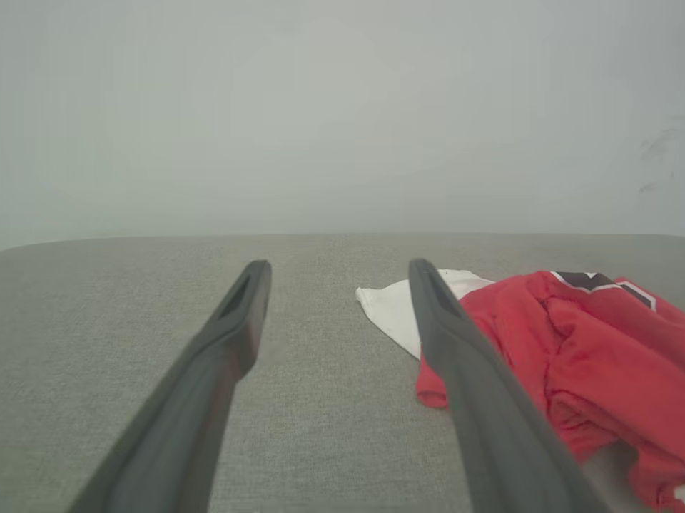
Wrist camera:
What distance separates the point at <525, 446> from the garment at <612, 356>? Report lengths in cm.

19.2 cm

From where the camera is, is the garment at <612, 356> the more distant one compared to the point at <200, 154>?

no

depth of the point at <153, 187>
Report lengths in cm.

60.7 cm

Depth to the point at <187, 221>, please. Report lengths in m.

0.645 m

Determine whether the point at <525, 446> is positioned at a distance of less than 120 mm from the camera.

yes

